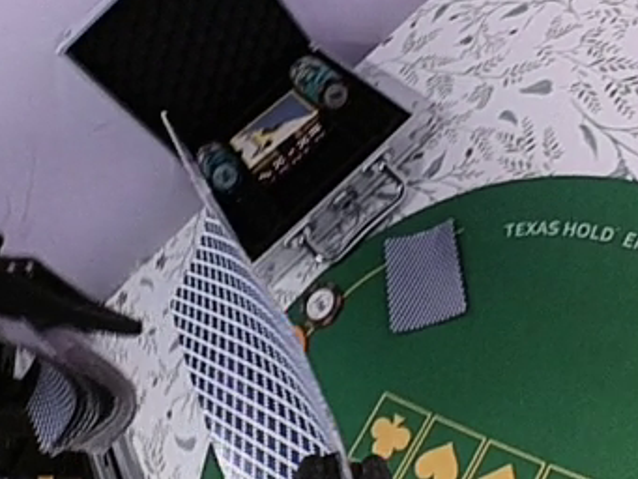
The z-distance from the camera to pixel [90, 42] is 563 millimetres.
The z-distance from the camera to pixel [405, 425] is 437 millimetres.
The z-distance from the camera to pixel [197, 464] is 515 millimetres.
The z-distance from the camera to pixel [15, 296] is 252 millimetres.
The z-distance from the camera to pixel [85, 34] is 555 millimetres.
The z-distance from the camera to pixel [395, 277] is 504 millimetres.
